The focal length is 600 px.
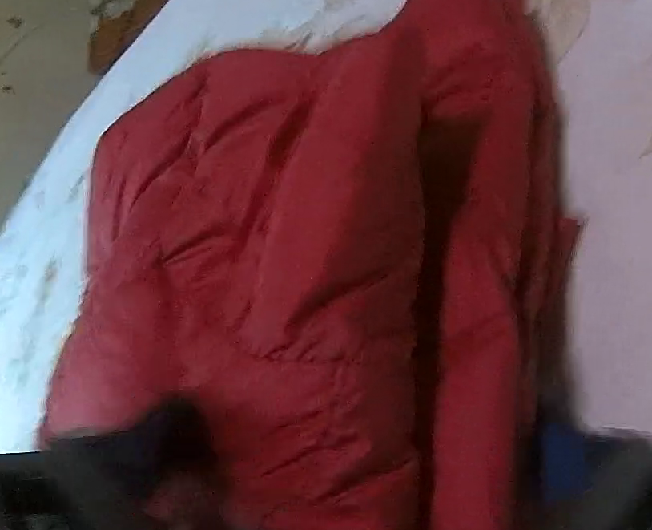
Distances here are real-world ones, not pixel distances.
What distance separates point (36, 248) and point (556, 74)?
721mm

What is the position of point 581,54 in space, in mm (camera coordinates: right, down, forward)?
(91, -76, 194)

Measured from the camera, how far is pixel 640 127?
0.166 metres

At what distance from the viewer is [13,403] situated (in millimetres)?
583

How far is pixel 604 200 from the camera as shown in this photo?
16.8 cm

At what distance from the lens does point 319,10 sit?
14.48 inches

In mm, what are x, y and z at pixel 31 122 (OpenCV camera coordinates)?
(-880, -420, 1608)

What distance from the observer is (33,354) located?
1.877 feet

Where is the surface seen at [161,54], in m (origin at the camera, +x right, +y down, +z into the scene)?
(-0.185, -0.233, 0.626)

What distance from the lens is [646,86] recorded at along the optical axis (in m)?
0.169

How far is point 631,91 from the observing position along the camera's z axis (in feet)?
0.567

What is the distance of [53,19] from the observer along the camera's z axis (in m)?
1.782

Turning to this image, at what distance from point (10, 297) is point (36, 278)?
0.135 metres

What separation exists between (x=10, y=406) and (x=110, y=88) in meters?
0.423

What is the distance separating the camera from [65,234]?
64.5 cm
